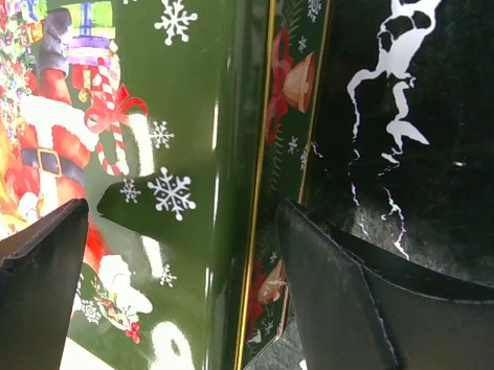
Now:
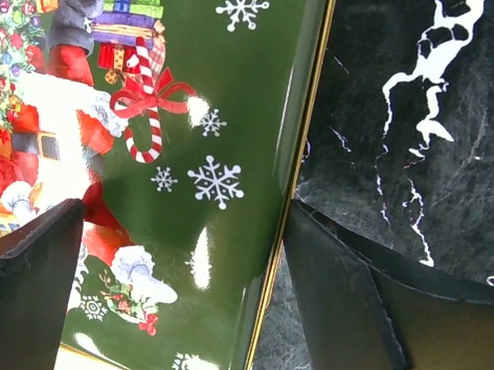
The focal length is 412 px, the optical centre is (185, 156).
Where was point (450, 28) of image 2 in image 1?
[410, 16]
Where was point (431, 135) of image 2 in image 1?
[404, 137]
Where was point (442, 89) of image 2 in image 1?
[409, 85]
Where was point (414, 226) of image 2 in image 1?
[397, 243]
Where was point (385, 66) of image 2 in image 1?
[347, 64]
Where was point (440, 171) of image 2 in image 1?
[418, 180]
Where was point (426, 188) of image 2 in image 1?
[405, 199]
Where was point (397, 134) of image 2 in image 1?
[367, 137]
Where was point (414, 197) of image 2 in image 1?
[393, 209]
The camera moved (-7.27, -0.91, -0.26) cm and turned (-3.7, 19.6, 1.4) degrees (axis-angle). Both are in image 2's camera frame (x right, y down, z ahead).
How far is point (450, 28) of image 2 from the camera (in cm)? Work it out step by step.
Match in image 1: (410, 16)
Lens distortion: small
Corrected for the turn = (410, 16) rotated by (3.7, -19.6, -1.4) degrees = (250, 0)
Shift in x = 250 - 450 = -200 px
Pixels from centre = 250 - 185 = 65 px
Depth = (focal length * move right - pixels from centre * move ahead) / shift = (412 * (-7.27) - 65 * (-0.26)) / (-200) = (-2995.24 - (-16.9)) / (-200) = -2978.34 / (-200) = 14.9 cm
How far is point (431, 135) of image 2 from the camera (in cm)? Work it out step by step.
Match in image 1: (404, 137)
Lens distortion: small
Corrected for the turn = (404, 137) rotated by (3.7, -19.6, -1.4) degrees = (246, 110)
Shift in x = 246 - 431 = -185 px
Pixels from centre = 246 - 185 = 61 px
Depth = (focal length * move right - pixels from centre * move ahead) / shift = (412 * (-7.27) - 61 * (-0.26)) / (-185) = (-2995.24 - (-15.86)) / (-185) = -2979.38 / (-185) = 16.1 cm
